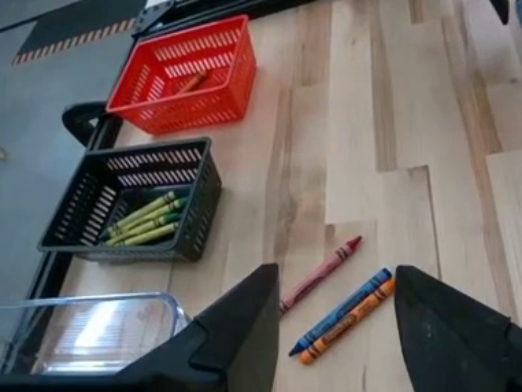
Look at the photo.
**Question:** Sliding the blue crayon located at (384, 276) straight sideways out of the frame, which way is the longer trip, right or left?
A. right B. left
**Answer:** B. left

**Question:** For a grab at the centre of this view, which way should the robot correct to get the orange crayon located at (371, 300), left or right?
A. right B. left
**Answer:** A. right

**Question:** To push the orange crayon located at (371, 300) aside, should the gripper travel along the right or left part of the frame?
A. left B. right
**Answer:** B. right

